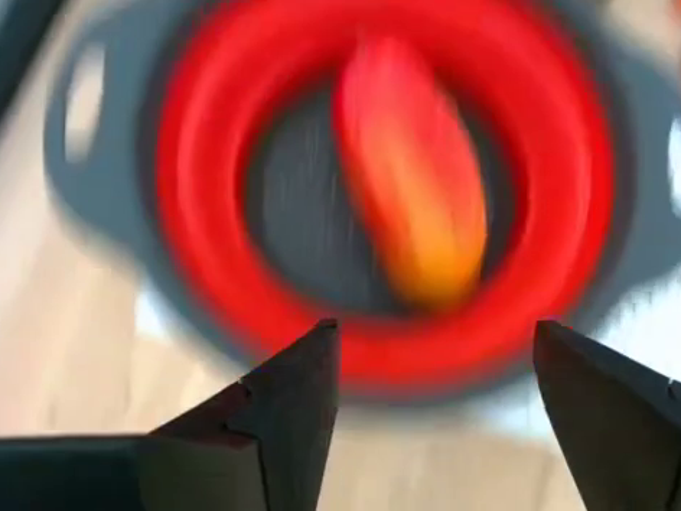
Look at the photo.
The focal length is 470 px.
- to point at the larger red-orange oblong fruit how must the gripper move in left right and up down
Use millimeters. No need to be exact.
- left by 3 millimetres / up by 21 millimetres
- how much further does the gripper need to advance to be level with the larger red-orange oblong fruit
Use millimeters. No need to be exact.
- around 103 millimetres
